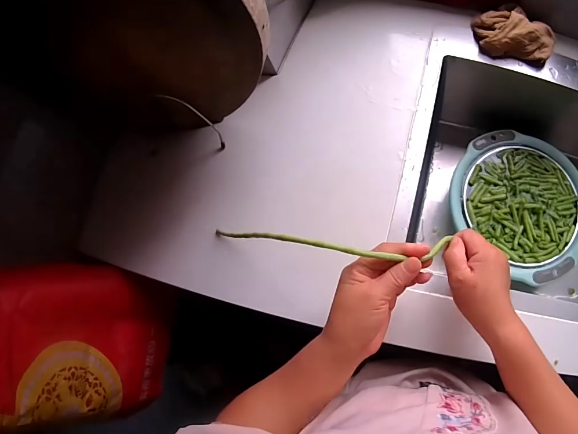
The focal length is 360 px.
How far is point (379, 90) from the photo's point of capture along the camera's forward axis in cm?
49.9

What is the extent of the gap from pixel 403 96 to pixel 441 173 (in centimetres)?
22.3

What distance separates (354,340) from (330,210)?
20.8cm

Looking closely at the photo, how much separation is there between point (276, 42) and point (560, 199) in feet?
1.805

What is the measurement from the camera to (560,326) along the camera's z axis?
33.5 centimetres

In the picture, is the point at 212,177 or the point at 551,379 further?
the point at 212,177

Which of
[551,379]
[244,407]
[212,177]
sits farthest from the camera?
[212,177]

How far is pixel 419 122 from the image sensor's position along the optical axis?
46.5 centimetres

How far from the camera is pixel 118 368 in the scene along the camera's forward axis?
1.693 feet

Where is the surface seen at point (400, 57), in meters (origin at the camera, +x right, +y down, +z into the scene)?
(0.160, -0.259, 0.509)

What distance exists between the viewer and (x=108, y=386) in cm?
48.2

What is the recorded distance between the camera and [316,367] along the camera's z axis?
12.31 inches

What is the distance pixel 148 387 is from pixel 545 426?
2.090ft

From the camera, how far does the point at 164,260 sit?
0.531 meters

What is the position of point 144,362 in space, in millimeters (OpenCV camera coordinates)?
(-273, 241, 567)

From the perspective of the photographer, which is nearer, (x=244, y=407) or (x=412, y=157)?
(x=244, y=407)

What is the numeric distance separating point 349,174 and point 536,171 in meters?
0.340

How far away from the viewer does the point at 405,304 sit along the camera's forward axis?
41.1cm

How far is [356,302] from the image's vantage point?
1.008 feet

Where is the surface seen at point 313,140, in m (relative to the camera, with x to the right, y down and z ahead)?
(0.032, -0.110, 0.507)

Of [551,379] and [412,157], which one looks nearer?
[551,379]

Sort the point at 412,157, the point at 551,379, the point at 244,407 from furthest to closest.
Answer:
the point at 412,157 → the point at 244,407 → the point at 551,379

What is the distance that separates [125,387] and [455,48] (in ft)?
2.594
